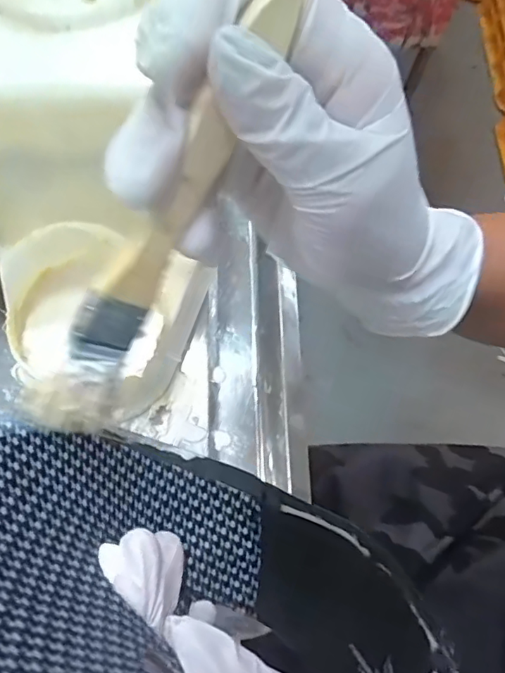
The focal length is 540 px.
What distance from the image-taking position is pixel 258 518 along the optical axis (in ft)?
0.748

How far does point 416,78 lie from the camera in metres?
1.273

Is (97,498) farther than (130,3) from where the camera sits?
No

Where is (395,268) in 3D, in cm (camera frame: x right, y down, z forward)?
(4.8, -2.3, 18.7)

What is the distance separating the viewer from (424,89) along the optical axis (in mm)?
1302

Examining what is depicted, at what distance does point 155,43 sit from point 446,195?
1475 millimetres

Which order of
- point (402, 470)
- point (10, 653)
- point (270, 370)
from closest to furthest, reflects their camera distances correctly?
1. point (10, 653)
2. point (270, 370)
3. point (402, 470)

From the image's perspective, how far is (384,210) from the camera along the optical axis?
0.168 m

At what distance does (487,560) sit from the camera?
0.365 m

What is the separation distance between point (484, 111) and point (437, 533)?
4.179 feet

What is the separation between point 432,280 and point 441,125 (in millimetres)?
1346

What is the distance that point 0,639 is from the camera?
10.8 cm

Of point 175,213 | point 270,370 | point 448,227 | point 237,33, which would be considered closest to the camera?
point 237,33

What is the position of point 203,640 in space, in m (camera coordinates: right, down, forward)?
(-0.016, 0.100, 0.177)

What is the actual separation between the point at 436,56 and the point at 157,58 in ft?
4.367

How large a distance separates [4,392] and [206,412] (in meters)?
0.126

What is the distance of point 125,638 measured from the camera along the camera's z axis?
0.474 feet

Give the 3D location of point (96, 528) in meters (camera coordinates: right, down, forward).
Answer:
(-0.053, 0.065, 0.180)

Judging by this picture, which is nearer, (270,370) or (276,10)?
(276,10)

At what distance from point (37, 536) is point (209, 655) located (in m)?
0.070

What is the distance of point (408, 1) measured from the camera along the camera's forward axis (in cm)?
98.2

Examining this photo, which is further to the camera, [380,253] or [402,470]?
[402,470]

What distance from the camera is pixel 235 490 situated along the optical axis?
0.231 m
